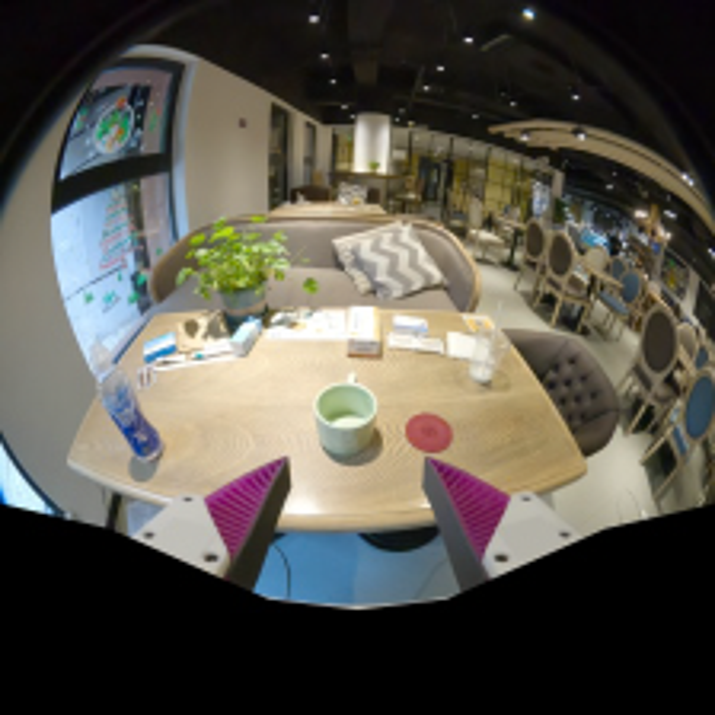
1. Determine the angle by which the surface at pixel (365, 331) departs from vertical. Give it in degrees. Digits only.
89
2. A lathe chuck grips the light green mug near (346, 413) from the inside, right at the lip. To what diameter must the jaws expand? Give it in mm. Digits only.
93
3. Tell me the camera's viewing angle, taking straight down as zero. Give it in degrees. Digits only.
51
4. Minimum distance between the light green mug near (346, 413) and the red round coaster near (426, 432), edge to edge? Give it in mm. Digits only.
62
